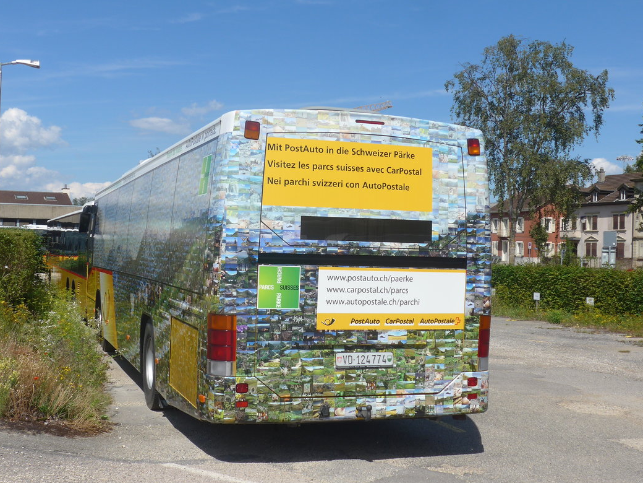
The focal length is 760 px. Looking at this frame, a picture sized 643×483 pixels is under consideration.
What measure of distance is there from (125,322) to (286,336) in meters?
5.00

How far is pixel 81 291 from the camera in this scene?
16.8 m

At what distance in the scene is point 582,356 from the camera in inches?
622

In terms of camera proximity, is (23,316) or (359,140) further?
(23,316)

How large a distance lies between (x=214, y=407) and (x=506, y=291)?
2586 centimetres

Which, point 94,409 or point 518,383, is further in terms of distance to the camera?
point 518,383

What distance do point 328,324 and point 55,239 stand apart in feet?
49.8

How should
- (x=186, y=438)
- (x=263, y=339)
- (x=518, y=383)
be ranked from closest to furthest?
(x=263, y=339) → (x=186, y=438) → (x=518, y=383)

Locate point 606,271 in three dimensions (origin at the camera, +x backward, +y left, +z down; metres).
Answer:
(-24.37, -9.18, 0.96)

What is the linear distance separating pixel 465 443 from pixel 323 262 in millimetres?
2544

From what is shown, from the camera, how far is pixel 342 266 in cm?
651

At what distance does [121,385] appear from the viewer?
10.6 m

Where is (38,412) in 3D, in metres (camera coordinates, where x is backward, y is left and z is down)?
(-7.30, 2.76, 1.66)

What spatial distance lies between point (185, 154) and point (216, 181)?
1.72 meters

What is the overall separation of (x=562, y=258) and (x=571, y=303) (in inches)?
967

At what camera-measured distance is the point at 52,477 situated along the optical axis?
5560 millimetres

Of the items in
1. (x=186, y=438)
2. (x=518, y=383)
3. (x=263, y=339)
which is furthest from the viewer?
(x=518, y=383)

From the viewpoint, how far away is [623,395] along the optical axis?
10.8 meters

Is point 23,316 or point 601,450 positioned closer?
point 601,450

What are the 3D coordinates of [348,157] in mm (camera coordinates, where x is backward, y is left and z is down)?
(-6607, -235, -732)

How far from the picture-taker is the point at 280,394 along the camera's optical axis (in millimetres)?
6341

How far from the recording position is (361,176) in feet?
21.7

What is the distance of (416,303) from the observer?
264 inches
